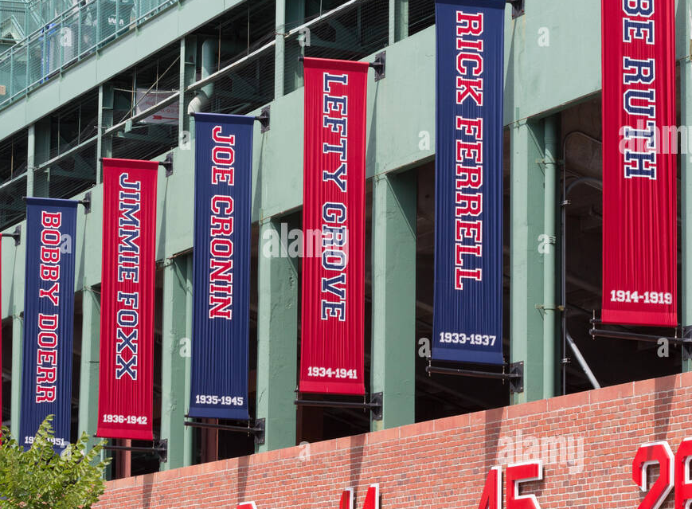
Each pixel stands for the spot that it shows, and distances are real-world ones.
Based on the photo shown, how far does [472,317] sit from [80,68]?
55.8 feet

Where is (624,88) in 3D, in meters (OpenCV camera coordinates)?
(3.11, -1.85, 19.39)

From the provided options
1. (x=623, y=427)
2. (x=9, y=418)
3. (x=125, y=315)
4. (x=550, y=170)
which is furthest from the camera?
(x=9, y=418)

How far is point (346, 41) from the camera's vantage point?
29.3 meters

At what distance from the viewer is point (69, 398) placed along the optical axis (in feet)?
107

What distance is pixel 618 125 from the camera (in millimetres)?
19273

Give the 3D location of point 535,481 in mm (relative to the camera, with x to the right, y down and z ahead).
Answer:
(2179, 2610, 19861)

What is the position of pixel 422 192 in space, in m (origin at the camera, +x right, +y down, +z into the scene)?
(1.26, -1.03, 28.60)

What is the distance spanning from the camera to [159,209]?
31.9 meters

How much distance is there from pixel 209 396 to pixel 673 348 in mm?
8383

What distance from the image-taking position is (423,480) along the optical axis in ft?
72.6

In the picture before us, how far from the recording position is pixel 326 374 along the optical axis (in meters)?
24.0

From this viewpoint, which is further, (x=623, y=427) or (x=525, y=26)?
(x=525, y=26)

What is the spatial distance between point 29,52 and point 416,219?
13.6 m

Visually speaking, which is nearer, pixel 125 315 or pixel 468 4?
pixel 468 4

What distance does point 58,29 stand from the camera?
124 feet

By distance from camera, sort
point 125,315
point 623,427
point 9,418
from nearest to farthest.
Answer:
point 623,427 → point 125,315 → point 9,418

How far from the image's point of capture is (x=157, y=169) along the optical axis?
30.6 m

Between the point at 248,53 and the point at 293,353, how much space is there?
6.08m

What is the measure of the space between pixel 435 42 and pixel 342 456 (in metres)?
5.84

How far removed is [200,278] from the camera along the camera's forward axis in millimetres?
27466

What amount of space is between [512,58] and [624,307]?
5040mm
